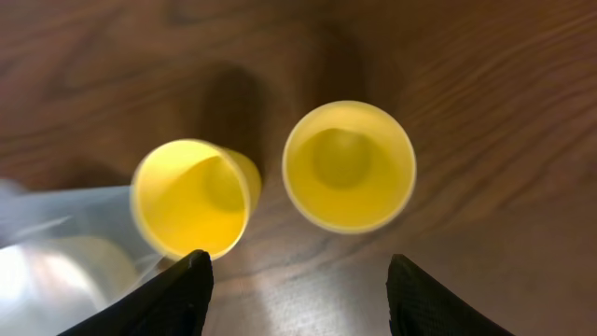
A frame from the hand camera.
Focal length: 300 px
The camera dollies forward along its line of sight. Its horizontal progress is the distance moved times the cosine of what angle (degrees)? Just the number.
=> 83
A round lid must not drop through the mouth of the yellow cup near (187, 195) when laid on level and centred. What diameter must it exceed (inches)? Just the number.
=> 3
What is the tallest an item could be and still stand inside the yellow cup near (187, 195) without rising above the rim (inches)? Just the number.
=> 3
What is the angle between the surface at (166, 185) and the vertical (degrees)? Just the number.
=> 3
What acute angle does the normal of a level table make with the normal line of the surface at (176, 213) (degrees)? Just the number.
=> 84
